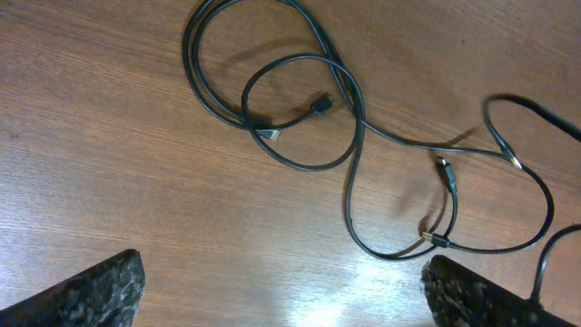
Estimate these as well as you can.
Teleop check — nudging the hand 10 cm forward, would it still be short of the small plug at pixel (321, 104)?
yes

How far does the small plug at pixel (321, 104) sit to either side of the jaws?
3.4 cm to the right

